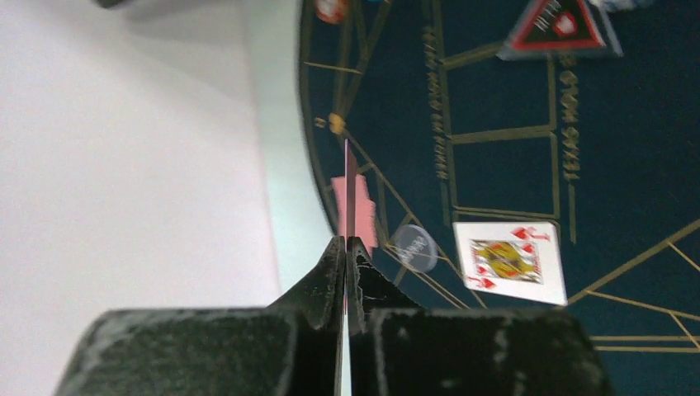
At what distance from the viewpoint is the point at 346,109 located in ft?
1.363

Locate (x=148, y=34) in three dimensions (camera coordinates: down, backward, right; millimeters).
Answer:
(-240, -511, -296)

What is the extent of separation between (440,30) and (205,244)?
0.502 metres

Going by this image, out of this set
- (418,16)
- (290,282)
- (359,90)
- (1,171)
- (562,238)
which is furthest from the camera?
(290,282)

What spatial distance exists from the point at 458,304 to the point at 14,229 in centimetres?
55.2

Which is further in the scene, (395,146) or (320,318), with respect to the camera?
(395,146)

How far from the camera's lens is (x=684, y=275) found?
202mm

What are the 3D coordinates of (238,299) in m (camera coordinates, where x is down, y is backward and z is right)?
(0.188, -0.664, -0.213)

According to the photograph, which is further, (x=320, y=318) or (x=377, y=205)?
(x=377, y=205)

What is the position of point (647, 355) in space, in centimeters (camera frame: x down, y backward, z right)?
(10.1, -22.5, 18.9)

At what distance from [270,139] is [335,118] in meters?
0.202

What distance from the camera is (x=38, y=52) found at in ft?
1.452

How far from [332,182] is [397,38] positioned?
0.203 m

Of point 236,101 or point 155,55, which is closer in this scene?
point 155,55

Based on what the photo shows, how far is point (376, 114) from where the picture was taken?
37.7 centimetres

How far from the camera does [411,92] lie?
333 mm

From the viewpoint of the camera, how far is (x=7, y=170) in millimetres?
440

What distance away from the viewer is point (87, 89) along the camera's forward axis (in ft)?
1.564

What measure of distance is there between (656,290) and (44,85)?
2.158ft

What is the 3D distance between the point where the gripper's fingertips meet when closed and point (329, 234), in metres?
0.363

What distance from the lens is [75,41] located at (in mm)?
463

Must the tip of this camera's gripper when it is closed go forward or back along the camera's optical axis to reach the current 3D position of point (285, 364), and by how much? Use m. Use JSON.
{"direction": "back", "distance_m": 0.116}

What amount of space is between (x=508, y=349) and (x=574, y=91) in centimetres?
24.7

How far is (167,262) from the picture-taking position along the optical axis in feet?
1.884

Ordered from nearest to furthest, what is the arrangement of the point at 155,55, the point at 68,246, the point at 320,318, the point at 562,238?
the point at 320,318, the point at 562,238, the point at 68,246, the point at 155,55

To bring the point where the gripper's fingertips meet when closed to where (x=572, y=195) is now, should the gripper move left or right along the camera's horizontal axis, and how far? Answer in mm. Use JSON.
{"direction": "right", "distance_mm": 152}

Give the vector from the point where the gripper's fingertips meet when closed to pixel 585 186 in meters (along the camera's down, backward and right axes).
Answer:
(-0.026, -0.083, 0.156)
